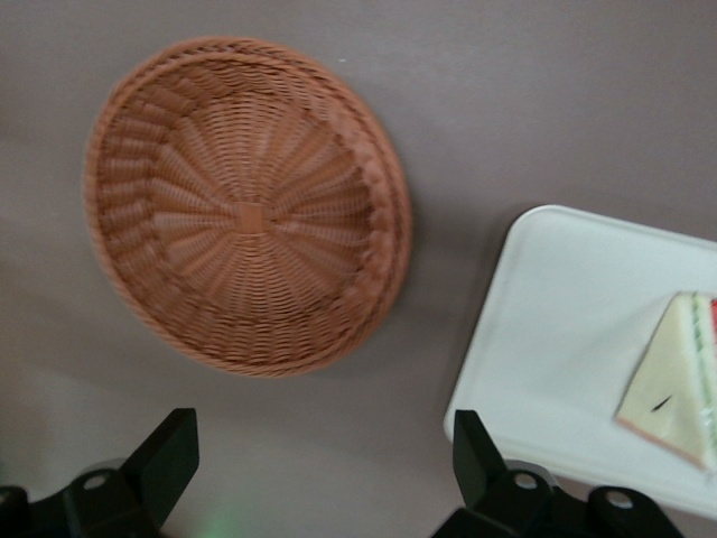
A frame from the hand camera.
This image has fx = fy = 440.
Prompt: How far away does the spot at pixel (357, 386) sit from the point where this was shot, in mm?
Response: Looks like 467 mm.

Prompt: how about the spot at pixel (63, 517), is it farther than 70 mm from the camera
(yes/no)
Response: yes

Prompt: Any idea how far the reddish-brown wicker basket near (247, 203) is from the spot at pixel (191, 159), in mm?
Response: My estimate is 66 mm.

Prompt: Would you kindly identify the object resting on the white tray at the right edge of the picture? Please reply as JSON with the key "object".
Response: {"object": "sandwich wedge"}

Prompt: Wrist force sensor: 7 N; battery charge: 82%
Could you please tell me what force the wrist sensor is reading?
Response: The wrist force sensor is reading 7 N.

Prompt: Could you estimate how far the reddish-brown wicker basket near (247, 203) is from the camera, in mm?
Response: Approximately 405 mm.

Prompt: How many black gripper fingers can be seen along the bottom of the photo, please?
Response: Two gripper fingers

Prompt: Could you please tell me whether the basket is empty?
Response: Yes, the basket is empty.

